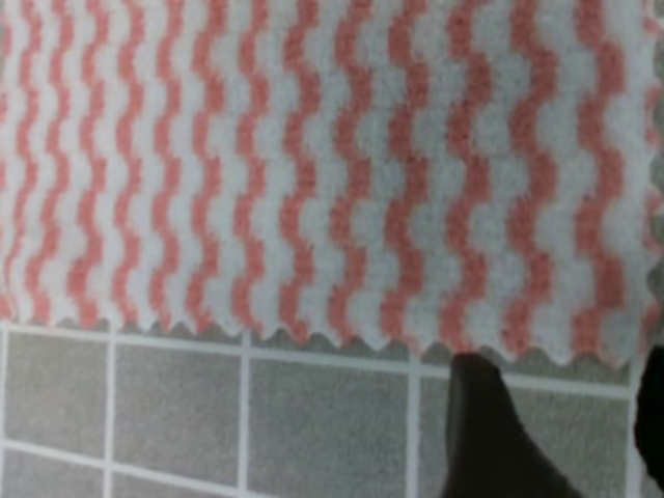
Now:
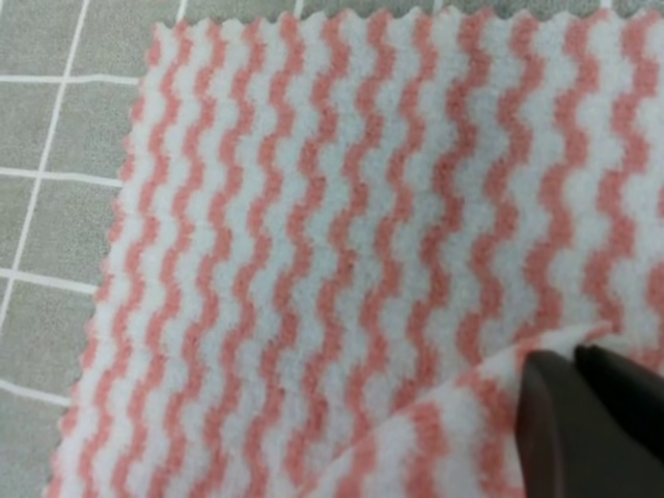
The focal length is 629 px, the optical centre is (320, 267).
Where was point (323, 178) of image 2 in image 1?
out of view
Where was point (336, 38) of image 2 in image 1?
out of view
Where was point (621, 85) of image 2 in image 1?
out of view
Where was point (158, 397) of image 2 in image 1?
[70, 55]
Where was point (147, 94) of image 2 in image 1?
out of view
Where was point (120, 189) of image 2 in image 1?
out of view
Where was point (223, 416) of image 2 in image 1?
[132, 48]
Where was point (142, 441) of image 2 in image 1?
[64, 100]
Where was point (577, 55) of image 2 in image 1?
out of view
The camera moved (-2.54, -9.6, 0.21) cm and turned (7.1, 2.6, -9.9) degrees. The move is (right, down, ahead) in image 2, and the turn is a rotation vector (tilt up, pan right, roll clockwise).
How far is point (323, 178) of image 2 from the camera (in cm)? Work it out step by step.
Match in image 1: out of view, so can't triangulate
Estimated depth ≈ 19.5 cm
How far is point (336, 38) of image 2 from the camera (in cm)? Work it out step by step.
Match in image 1: out of view, so can't triangulate
Estimated depth ≈ 20.2 cm
